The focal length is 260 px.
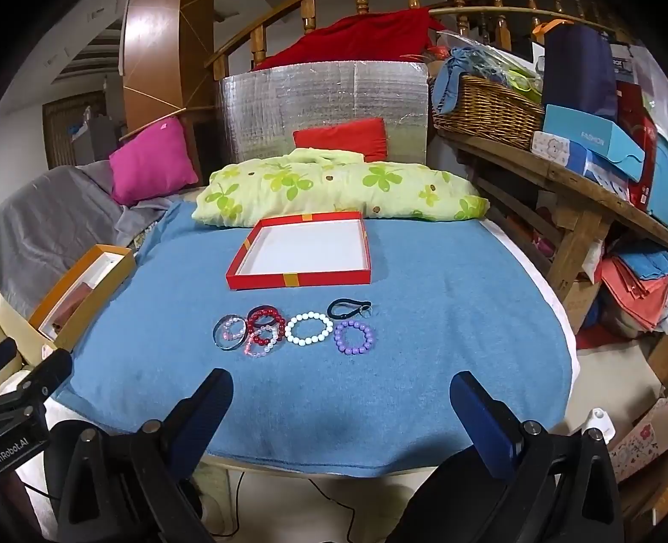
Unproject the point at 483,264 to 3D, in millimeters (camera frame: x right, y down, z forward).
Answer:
(318, -20, 497)

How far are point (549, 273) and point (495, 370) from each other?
0.52 metres

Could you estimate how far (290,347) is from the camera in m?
0.36

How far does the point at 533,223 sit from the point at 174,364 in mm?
1058

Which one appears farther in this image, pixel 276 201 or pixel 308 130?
pixel 308 130

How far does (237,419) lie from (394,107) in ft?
4.12

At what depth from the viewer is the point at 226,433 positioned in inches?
10.49

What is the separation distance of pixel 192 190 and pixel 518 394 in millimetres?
1215

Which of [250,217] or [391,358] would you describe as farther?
[250,217]

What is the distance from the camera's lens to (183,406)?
0.07m

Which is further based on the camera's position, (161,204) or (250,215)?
(161,204)

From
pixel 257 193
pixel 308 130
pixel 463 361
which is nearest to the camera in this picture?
pixel 463 361

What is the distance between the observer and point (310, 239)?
1.967 ft

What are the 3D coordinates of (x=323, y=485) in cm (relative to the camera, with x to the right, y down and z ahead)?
(-2.9, 52.4, 48.9)

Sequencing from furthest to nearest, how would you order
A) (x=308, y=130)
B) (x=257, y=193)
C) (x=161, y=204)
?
(x=308, y=130) > (x=161, y=204) > (x=257, y=193)

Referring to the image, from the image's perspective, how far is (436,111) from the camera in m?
0.69

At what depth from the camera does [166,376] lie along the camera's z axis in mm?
324

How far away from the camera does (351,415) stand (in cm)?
27.6

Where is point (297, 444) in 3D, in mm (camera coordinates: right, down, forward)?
(-44, 201, 257)

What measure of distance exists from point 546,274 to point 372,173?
62.3 centimetres

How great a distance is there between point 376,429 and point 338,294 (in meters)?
0.23

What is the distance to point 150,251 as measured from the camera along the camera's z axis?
0.67 meters

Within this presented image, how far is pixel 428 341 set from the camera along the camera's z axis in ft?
1.14
